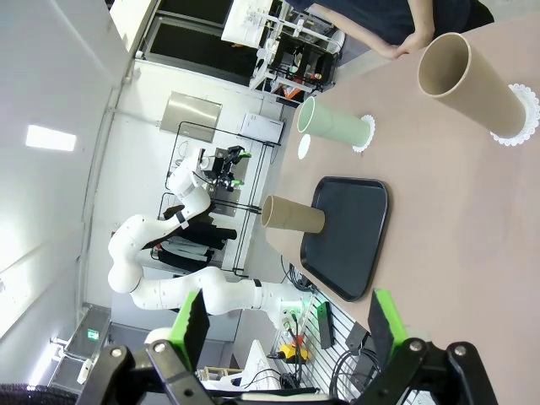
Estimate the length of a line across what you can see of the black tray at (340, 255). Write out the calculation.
Real size: about 26.4 cm
Edges: (330, 286), (358, 179)
Size in the image = sqrt((358 - 330)^2 + (286 - 179)^2) = 111 px
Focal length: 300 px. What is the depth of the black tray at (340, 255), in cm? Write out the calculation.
Distance from the camera = focal length * real size / size in the image = 300 * 26.4 / 111 = 71.4 cm
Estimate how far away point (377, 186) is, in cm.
61.1
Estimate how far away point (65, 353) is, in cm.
309.9
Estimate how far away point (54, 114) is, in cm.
241.4
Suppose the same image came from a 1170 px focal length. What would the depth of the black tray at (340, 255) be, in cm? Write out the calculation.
Distance from the camera = focal length * real size / size in the image = 1170 * 26.4 / 111 = 278.3 cm
